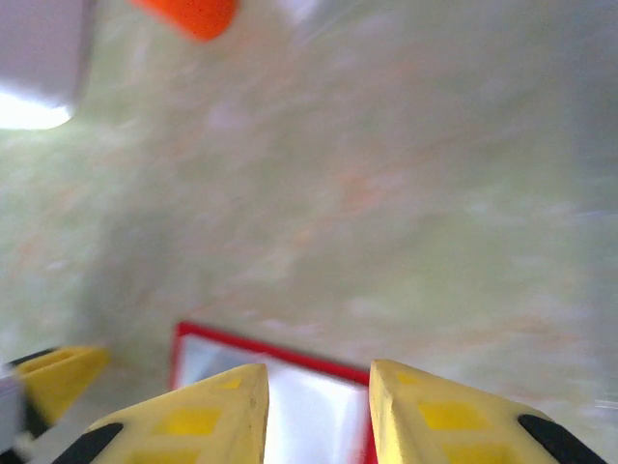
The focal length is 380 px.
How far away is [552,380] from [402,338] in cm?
7.5

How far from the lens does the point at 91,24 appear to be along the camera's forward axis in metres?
0.32

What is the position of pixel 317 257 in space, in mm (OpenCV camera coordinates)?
(3, 16, 235)

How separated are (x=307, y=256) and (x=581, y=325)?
14.8 centimetres

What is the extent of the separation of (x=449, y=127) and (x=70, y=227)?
1.063 feet

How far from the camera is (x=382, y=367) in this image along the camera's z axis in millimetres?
84

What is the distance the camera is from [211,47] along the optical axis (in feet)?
0.88

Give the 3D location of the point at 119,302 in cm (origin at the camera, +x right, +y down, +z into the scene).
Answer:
(-15.9, 5.7, 30.9)

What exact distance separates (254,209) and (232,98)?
0.263 ft

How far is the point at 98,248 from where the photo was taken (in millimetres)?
319

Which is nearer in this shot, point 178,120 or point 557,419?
point 557,419

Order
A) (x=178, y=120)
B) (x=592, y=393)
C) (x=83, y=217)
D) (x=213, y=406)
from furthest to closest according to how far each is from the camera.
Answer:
(x=83, y=217), (x=178, y=120), (x=592, y=393), (x=213, y=406)

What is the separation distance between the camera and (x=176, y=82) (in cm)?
28.3

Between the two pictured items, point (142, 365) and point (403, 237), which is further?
point (142, 365)

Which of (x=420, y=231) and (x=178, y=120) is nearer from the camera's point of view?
(x=420, y=231)

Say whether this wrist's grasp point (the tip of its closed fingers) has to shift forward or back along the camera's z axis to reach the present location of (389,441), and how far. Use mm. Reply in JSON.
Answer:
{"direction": "back", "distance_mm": 20}

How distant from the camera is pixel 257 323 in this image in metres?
0.25

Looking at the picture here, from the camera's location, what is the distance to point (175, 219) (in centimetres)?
28.3

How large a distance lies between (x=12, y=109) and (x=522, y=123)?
0.37 m

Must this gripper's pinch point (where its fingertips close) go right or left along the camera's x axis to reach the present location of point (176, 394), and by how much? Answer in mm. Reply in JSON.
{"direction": "left", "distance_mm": 29}

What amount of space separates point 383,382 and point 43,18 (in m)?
0.37

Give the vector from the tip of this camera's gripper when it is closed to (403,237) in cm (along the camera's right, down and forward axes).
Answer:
(5.0, -3.4, 12.0)

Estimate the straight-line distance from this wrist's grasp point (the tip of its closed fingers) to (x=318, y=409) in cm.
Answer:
15.4

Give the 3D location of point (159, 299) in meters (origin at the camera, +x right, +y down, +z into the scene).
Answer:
(-0.118, 0.051, 0.290)

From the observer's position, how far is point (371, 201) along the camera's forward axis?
22.1cm

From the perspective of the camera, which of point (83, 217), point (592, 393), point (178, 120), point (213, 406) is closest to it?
point (213, 406)

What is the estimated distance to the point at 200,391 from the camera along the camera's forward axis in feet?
0.25
